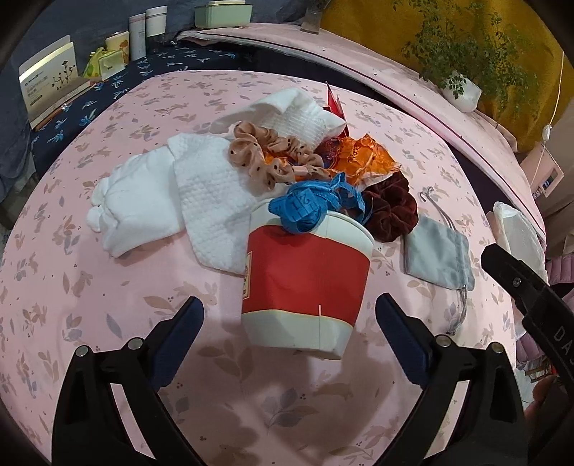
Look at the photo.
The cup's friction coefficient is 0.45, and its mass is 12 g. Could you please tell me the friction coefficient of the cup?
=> 0.45
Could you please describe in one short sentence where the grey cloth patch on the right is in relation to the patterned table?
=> The grey cloth patch is lying on the patterned table.
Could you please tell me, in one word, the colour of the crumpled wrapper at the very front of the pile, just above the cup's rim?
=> Blue
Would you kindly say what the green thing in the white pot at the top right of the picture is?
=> A potted plant
Depth to the red-and-white paper cup @ (305, 283), please. Answer in a sentence.
=> It's about 10.8 centimeters away.
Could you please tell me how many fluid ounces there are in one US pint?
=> 16 fluid ounces
